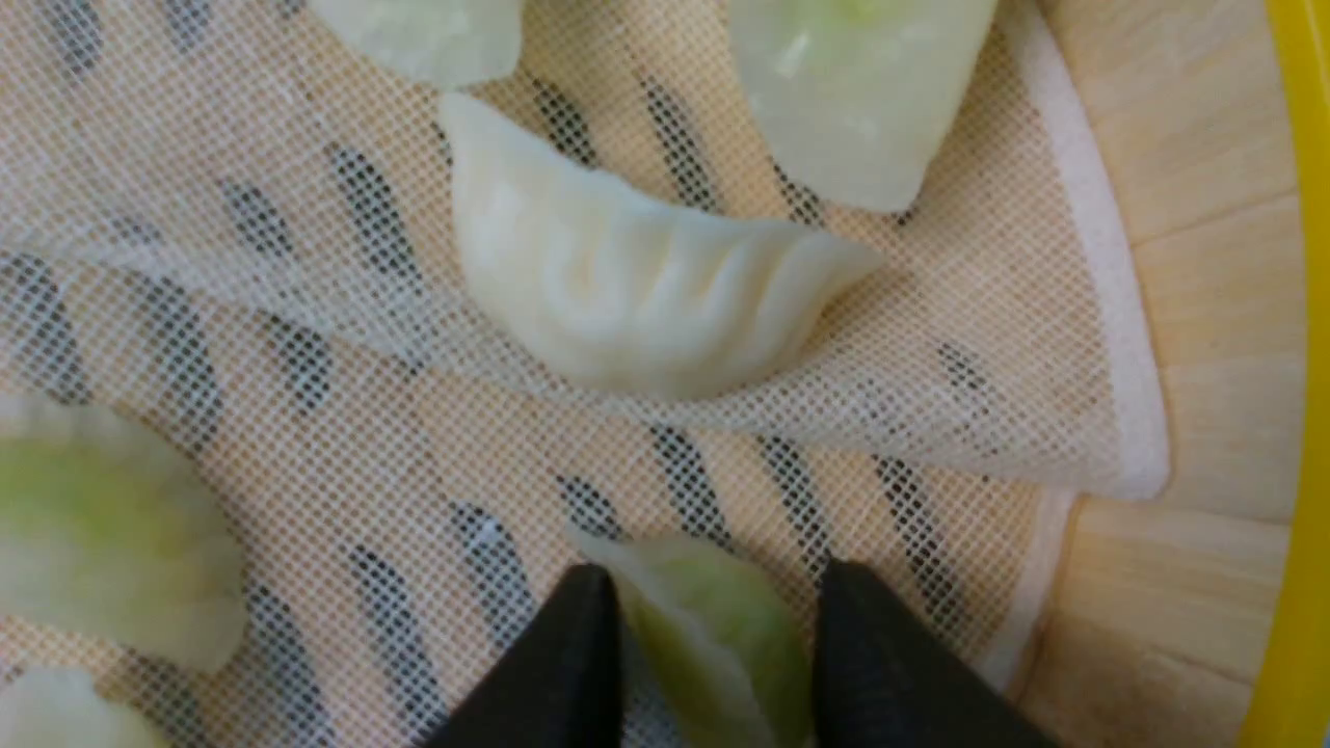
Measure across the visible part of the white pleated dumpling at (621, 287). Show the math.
Physical span ≈ 2.4 cm
Endpoints: (584, 387), (654, 199)
Apparent span = sqrt((654 - 584)^2 + (387 - 199)^2) = 201 px
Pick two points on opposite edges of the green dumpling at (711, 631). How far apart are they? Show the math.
Physical span ≈ 1.7 cm
Endpoints: (647, 666), (779, 594)
Apparent span = sqrt((779 - 647)^2 + (666 - 594)^2) = 150 px
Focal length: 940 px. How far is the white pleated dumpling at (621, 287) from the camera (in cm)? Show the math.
Depth = focal length * physical span / apparent span = 940 * 2.4 / 201 = 11.2 cm
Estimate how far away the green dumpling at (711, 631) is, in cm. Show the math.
Depth = focal length * physical span / apparent span = 940 * 1.7 / 150 = 10.7 cm
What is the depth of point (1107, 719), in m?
0.109
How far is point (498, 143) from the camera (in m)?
0.109
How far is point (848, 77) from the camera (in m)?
0.111
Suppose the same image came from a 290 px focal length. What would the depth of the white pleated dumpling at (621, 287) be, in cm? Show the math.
Depth = focal length * physical span / apparent span = 290 * 2.4 / 201 = 3.5 cm
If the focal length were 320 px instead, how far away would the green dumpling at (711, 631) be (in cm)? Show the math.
Depth = focal length * physical span / apparent span = 320 * 1.7 / 150 = 3.6 cm
